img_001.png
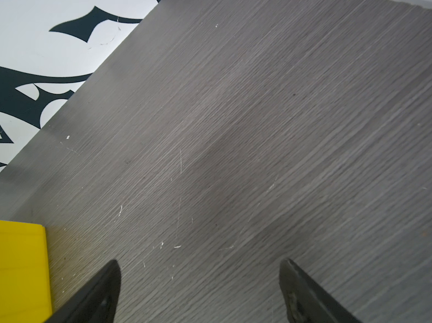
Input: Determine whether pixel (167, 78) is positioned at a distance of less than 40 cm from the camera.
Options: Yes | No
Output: Yes
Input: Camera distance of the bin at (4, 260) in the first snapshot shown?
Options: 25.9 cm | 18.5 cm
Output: 18.5 cm
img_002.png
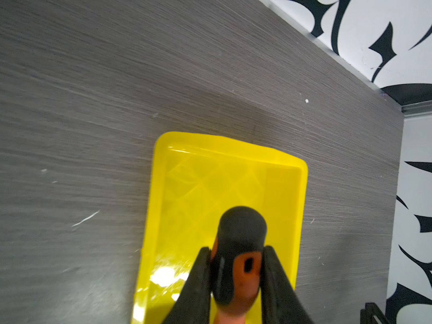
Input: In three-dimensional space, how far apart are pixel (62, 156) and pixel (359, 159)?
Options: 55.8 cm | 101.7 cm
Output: 55.8 cm
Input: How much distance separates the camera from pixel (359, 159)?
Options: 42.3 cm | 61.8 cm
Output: 42.3 cm
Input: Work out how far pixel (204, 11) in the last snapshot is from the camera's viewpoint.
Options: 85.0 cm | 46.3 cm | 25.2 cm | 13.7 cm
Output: 25.2 cm
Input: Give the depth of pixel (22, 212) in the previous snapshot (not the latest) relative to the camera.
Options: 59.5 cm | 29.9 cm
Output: 29.9 cm
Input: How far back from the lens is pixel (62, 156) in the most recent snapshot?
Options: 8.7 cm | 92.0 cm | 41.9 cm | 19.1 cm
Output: 19.1 cm
